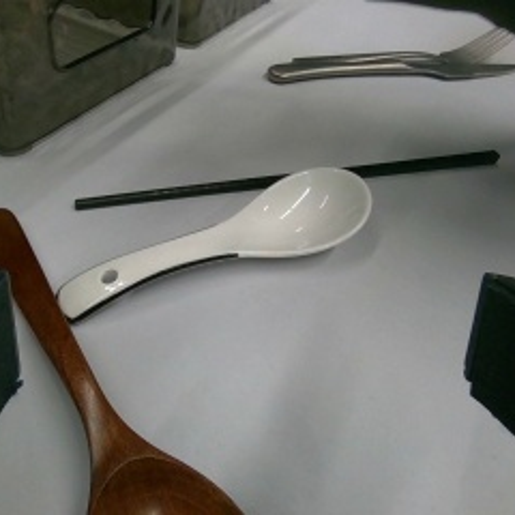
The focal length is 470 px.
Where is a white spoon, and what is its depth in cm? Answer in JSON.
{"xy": [305, 215], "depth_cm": 20.2}
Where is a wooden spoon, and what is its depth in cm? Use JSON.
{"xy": [144, 483], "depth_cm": 12.0}
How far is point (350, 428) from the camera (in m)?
0.149
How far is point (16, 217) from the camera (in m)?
0.187
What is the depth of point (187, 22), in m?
0.318
